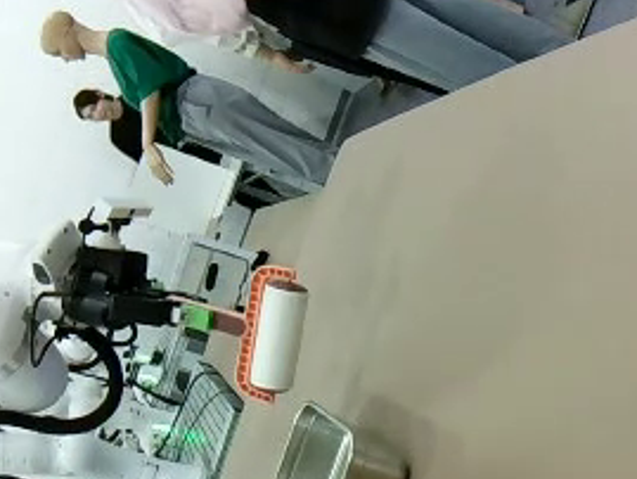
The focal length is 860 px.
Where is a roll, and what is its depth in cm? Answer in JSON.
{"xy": [285, 304], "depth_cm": 82.5}
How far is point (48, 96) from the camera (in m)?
4.485
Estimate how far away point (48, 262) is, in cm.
87.1
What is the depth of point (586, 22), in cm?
245.6
